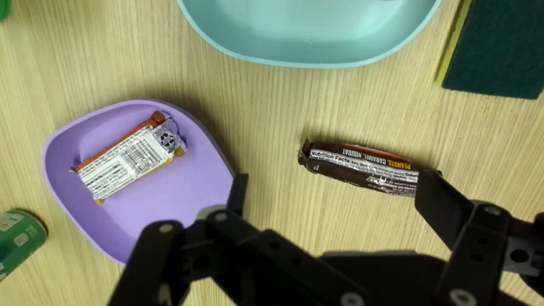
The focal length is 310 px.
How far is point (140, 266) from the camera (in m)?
0.087
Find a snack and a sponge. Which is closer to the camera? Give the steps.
Snack: pixel (148, 148), depth ~ 27.5 cm
Sponge: pixel (491, 65), depth ~ 22.6 cm
Depths: 22.6 < 27.5
Closer to the camera: sponge
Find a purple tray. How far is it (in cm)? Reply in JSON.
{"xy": [188, 186], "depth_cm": 32.5}
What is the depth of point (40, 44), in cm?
27.6
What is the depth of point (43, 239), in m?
0.373
